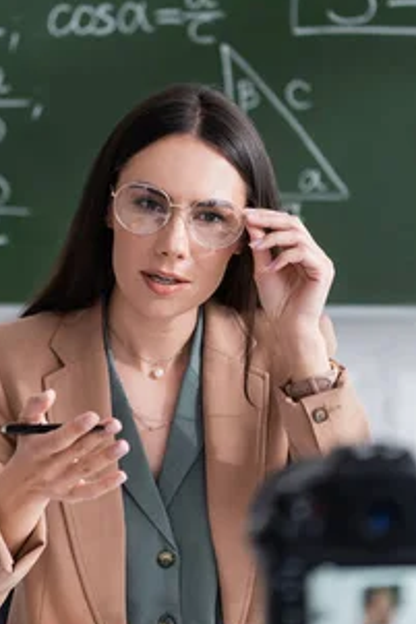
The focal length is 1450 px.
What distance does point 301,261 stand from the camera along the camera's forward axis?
6.21ft

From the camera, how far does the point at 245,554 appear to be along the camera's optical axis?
182 cm

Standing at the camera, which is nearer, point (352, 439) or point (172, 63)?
point (352, 439)

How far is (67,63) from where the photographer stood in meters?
2.70

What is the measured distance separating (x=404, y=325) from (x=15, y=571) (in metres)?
1.32

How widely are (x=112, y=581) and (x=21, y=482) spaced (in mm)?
316

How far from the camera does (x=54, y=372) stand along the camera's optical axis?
6.07 feet

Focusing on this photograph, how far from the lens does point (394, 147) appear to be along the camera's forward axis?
2635 mm

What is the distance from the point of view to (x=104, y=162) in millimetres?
1899

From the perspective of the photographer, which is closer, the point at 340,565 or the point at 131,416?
the point at 340,565

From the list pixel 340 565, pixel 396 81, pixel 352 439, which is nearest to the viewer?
pixel 340 565

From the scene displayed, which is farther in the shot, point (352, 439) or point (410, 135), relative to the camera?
point (410, 135)

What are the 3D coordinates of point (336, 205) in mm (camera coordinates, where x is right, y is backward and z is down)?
(235, -2656, -195)

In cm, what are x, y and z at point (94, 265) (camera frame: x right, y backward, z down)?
(-15, -195, -6)

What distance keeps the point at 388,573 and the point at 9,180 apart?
2.12 meters

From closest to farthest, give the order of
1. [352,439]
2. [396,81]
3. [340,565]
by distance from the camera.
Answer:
[340,565] < [352,439] < [396,81]

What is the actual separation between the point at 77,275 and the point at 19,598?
1.40 feet

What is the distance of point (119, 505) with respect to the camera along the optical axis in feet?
5.80

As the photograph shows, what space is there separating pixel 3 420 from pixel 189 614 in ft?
1.09

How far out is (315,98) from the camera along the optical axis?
2.65 metres

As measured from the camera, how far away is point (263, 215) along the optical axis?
183cm

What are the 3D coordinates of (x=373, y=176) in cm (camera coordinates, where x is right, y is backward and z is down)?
(30, -264, -25)

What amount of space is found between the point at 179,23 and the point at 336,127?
35cm
